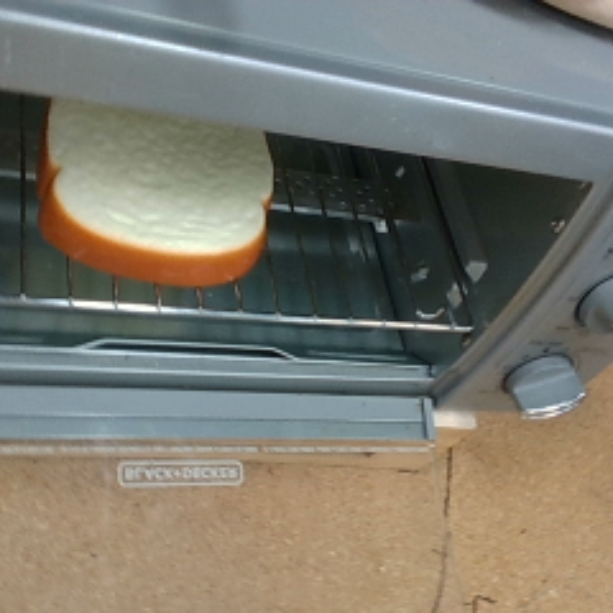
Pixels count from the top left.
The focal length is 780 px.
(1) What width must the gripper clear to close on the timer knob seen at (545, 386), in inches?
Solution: Just about 1.4in.
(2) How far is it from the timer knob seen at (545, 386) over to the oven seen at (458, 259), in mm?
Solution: Looks like 79mm.
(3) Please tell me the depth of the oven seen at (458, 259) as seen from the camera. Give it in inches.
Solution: Depth: 16.0in.
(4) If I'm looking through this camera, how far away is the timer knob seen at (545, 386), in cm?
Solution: Around 40.3cm.
